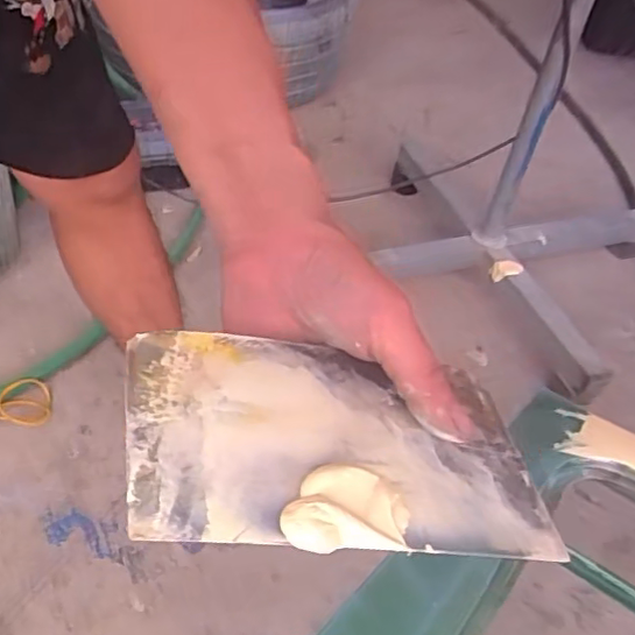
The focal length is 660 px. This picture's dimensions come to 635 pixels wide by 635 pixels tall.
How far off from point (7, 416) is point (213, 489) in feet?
2.574

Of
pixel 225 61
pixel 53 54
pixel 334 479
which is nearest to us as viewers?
pixel 334 479

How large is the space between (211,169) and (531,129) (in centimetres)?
87.4

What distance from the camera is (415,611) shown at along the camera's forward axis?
0.537 m

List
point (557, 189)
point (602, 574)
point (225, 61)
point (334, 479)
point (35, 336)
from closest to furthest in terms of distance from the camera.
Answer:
1. point (334, 479)
2. point (225, 61)
3. point (602, 574)
4. point (35, 336)
5. point (557, 189)

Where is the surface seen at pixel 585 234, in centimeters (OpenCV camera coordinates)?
(46.9, -12.9, 137.3)

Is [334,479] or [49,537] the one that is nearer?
[334,479]

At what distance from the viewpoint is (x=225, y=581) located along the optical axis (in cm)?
77.3

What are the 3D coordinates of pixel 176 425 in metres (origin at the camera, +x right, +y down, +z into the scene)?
(-0.054, 0.042, 0.242)

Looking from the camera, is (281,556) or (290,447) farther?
(281,556)

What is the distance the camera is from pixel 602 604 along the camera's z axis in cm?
84.6

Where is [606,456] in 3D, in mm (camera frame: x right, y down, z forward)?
(298, 156, 752)

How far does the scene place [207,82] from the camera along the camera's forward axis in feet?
1.060

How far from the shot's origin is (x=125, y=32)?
333mm

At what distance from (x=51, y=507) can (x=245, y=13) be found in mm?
695

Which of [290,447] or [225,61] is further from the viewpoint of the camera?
[225,61]

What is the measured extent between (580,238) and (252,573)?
91.7 centimetres

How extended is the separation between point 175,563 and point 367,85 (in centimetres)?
139.6

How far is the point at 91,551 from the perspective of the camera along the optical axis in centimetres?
77.3

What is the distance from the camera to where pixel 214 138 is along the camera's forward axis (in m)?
0.320

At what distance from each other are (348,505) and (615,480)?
0.599m

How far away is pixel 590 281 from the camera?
1323mm

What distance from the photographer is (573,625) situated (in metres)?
0.799
